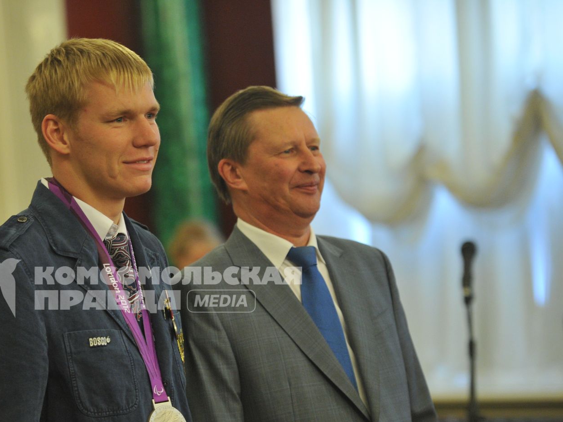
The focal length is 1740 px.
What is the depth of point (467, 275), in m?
6.227
